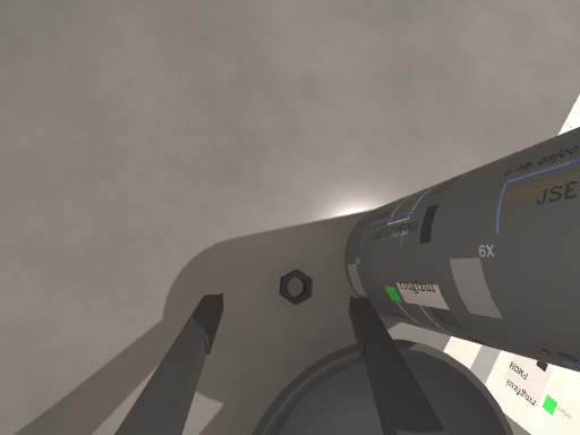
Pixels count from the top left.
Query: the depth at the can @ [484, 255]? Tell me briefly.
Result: About 6.8 cm.
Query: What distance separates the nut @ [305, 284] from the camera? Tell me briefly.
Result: The depth is 13.8 cm.
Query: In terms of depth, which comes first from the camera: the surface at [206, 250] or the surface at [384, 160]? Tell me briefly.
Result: The surface at [206, 250] is nearer.
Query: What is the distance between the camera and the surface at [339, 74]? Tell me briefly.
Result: I'd estimate 16.4 cm.
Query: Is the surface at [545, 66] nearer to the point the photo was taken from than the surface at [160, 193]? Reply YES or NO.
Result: NO.
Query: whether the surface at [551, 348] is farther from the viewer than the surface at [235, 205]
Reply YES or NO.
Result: NO.
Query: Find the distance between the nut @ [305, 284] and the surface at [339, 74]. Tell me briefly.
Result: Roughly 10.8 cm.
